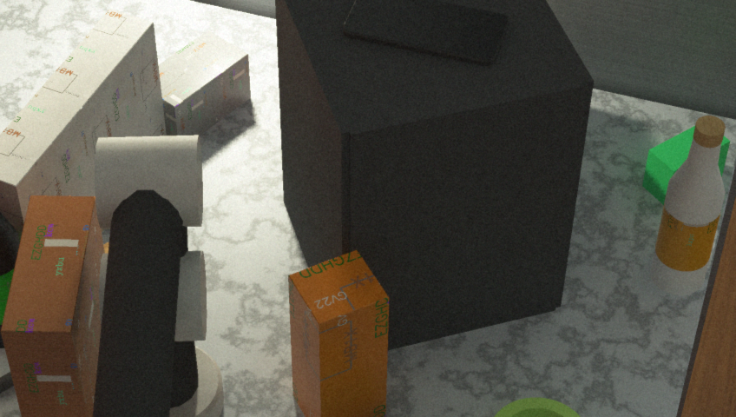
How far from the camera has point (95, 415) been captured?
56.47 inches

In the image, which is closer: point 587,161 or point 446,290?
point 446,290

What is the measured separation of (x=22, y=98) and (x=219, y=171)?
0.28 m

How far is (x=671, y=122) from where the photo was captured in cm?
200.3

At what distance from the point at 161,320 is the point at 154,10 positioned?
2.492 ft

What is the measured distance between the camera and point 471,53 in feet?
5.15

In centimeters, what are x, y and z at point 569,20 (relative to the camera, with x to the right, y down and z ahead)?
(24.5, -22.8, 199.0)

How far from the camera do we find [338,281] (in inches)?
61.68

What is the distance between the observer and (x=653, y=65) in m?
2.00

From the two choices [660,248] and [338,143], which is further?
[660,248]

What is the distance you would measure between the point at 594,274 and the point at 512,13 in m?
0.36

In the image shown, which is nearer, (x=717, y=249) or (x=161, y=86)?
(x=161, y=86)

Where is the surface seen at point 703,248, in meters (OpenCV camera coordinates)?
(0.360, 0.042, 1.761)

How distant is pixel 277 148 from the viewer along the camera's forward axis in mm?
1966

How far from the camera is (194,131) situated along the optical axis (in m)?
1.97

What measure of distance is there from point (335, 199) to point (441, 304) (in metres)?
0.20

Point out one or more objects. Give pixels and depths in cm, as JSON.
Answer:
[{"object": "bottle", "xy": [691, 214], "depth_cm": 171.9}]

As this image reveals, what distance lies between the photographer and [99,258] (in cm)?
164.6
